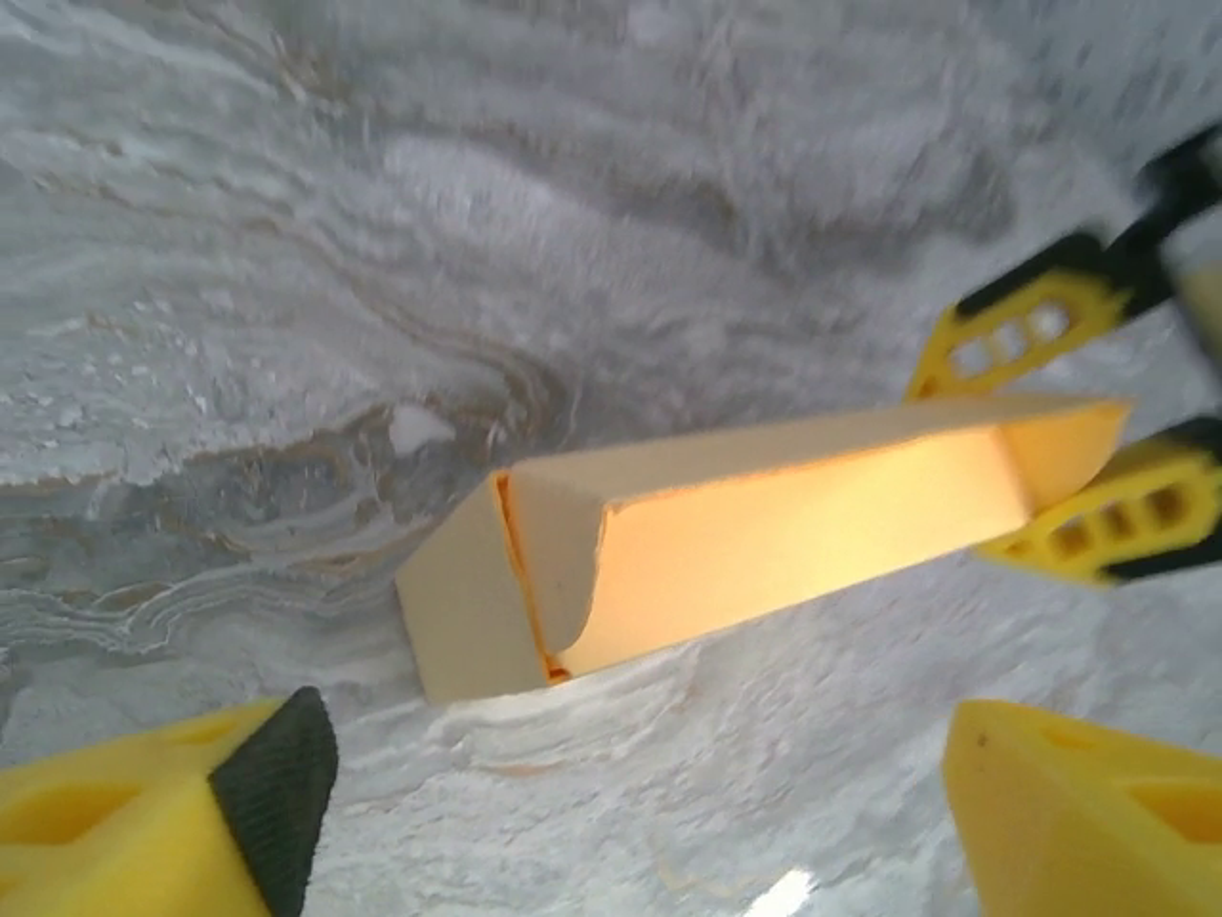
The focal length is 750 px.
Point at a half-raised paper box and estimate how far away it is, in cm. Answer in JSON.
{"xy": [583, 562], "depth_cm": 12.2}
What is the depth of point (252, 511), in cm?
21.9
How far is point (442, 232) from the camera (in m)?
0.289
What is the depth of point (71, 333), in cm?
21.9
